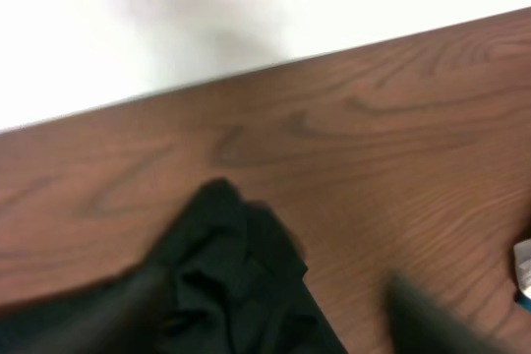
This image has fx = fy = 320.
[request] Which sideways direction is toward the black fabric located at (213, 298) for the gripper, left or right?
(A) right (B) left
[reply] B
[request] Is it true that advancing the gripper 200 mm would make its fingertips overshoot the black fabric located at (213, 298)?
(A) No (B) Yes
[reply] B
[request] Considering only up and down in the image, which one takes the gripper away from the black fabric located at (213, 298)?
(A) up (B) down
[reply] A
